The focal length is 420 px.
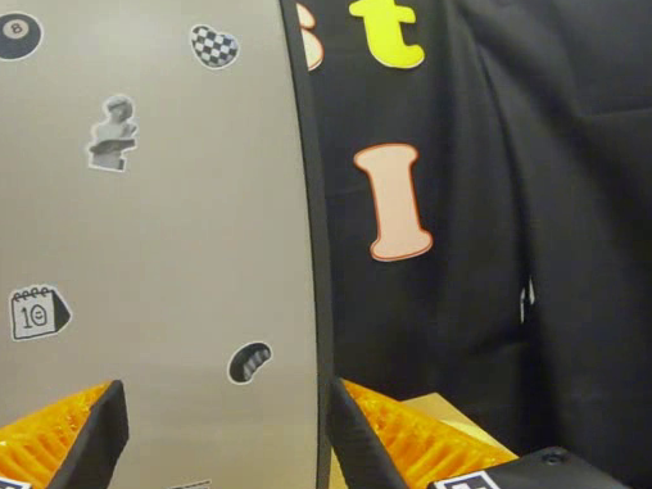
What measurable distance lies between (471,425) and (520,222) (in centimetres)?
57.1

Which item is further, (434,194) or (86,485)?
(434,194)

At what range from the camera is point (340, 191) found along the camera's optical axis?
941mm

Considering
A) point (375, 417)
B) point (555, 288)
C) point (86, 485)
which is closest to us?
point (86, 485)

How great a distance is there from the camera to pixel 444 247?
1065 millimetres

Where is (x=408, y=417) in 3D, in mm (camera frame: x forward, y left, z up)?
(122, -30, -63)

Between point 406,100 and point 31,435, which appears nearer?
point 31,435

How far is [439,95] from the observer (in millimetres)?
1056

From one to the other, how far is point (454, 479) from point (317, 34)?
1075 millimetres

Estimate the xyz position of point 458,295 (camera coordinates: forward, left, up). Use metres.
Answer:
(1.068, -0.365, -0.157)

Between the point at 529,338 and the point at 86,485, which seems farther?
the point at 529,338

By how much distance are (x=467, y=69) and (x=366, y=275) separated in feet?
2.384

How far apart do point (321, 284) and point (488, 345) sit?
865mm

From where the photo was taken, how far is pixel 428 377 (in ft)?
3.538

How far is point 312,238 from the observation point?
1.218 feet

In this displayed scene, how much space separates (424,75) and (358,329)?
0.783 metres

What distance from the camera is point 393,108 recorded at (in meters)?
1.001

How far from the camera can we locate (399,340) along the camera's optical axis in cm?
103.0

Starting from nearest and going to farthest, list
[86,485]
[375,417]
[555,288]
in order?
[86,485] < [375,417] < [555,288]

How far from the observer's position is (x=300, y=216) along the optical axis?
1.192 ft

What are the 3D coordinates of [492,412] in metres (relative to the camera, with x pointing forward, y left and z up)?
(1.026, -0.504, -0.537)

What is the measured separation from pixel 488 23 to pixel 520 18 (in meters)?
0.119

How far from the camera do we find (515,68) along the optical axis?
0.954 metres
